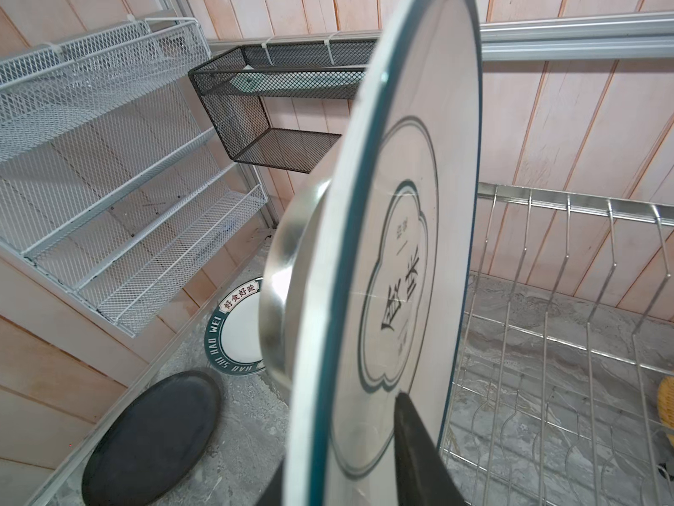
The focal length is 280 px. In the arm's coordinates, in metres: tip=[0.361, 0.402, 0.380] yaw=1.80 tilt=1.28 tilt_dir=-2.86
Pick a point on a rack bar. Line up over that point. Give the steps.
Rack bar: pixel (611, 34)
Going straight down, the gripper lands at: (356, 409)
Gap right in the picture ≈ 0.256 m
Gap up in the picture ≈ 0.299 m
Picture right, in the arm's axes = (cos(yaw), sin(yaw)) = (cos(1.80), sin(1.80)) = (-0.227, 0.974)
Picture up, in the arm's axes = (-sin(yaw), cos(yaw)) = (-0.974, -0.227)
Move = gap right * picture right + gap up * picture up = 0.256 * (-0.227, 0.974) + 0.299 * (-0.974, -0.227) = (-0.349, 0.181) m
Target = tip + move = (0.361, 0.402) + (-0.349, 0.181) = (0.012, 0.583) m
Distance to move = sqrt((-0.349)^2 + 0.181^2) = 0.393 m
Lined up to begin with (within 0.02 m)? 0.393 >= 0.02, so no
